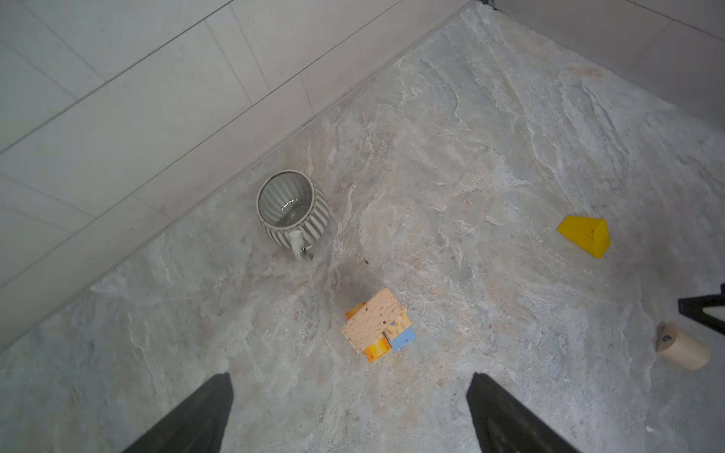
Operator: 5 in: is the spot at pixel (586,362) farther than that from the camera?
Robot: yep
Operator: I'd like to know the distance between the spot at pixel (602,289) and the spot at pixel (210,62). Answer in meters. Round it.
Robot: about 0.59 m
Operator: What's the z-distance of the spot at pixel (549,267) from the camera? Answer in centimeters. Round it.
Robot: about 34 cm
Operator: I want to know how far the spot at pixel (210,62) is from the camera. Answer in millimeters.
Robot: about 353 mm
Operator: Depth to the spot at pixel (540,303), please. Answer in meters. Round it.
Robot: about 0.33 m
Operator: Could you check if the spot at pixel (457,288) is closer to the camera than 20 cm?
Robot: nope
